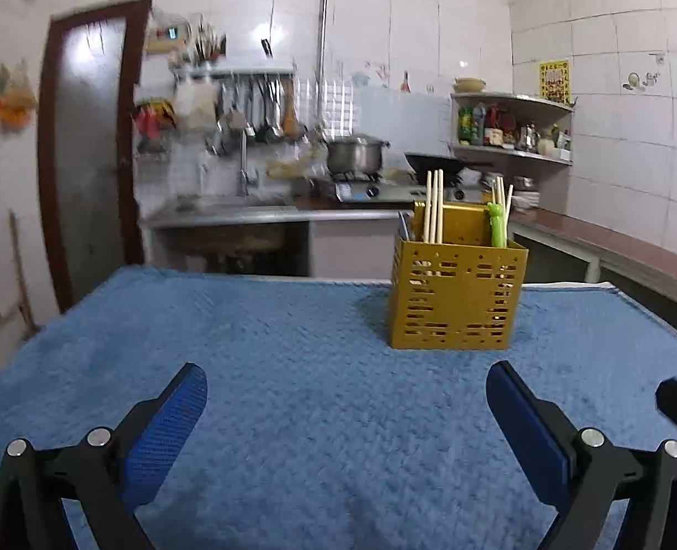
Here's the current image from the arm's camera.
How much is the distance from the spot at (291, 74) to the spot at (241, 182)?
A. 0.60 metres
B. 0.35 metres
A. 0.60 metres
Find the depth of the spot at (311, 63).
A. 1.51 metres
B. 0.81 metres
A. 1.51 metres
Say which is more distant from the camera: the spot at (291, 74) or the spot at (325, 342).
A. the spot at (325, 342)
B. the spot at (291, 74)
B. the spot at (291, 74)
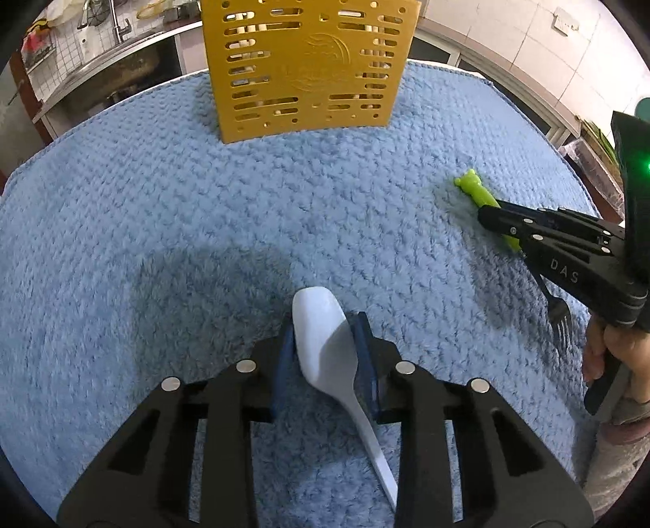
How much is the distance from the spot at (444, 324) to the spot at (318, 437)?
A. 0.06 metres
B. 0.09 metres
B. 0.09 metres
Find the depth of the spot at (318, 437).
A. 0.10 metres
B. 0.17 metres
A. 0.10 metres
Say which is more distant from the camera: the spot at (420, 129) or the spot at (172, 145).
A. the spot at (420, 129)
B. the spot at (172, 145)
A. the spot at (420, 129)
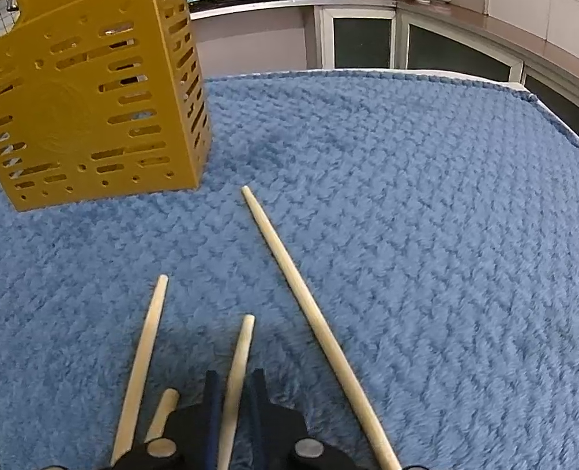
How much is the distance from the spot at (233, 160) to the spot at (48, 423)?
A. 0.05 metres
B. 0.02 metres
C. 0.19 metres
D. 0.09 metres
C. 0.19 metres
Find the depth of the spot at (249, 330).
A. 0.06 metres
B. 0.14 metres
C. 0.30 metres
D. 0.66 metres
B. 0.14 metres
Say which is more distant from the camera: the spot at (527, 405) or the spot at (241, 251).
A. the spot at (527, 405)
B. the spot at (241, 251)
B. the spot at (241, 251)
